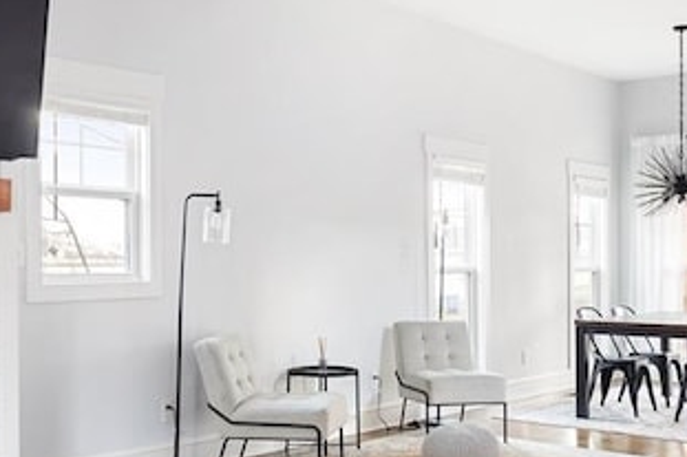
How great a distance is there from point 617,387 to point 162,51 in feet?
19.4

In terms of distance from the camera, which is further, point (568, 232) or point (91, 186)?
point (568, 232)

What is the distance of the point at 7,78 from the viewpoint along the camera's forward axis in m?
3.87

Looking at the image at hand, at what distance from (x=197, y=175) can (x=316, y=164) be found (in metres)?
1.13

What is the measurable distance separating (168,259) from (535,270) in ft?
14.6

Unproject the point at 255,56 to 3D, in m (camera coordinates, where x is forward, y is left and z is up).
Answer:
(5.91, 0.56, 1.08)

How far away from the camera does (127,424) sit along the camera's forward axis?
501 cm

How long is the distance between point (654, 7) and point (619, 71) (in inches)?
97.0

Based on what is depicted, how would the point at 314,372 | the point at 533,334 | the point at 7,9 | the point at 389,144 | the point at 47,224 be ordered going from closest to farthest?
1. the point at 7,9
2. the point at 47,224
3. the point at 314,372
4. the point at 389,144
5. the point at 533,334

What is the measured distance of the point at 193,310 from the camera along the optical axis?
5.41m

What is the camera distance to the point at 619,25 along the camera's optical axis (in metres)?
7.87

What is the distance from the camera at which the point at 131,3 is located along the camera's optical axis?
5112 millimetres

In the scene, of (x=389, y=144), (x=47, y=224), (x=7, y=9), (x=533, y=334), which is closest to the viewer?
(x=7, y=9)

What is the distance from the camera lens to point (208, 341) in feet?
17.1

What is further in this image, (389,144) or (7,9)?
(389,144)

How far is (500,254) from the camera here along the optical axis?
8.26 m

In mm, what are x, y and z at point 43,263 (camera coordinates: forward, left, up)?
(4649, 1534, -180)

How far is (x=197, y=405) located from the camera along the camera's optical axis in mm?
5414

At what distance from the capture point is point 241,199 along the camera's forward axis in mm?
5764

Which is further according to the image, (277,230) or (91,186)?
(277,230)

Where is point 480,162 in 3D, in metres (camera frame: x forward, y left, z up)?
(7.99, -1.11, 0.55)

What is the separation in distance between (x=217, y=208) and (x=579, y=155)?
5393 mm

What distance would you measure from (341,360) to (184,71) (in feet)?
7.63
